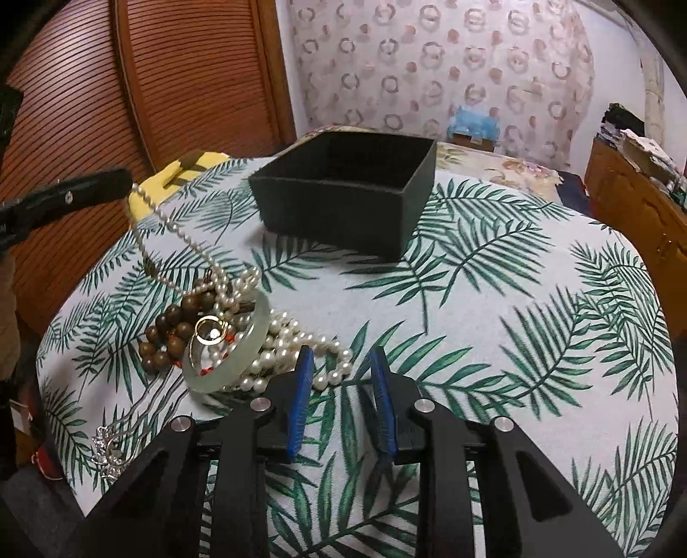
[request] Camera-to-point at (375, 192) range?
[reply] ~0.153 m
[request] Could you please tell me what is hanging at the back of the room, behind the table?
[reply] A curtain with a circle pattern
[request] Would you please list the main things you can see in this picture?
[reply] Table, leaf-print tablecloth, black box, beaded jewelry, pale bangle, gripper, patterned curtain, wooden cabinet
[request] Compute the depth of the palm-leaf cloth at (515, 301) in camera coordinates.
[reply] ~0.154 m
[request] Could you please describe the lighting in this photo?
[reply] The scene is lit well enough to see the tabletop and the items on it clearly.
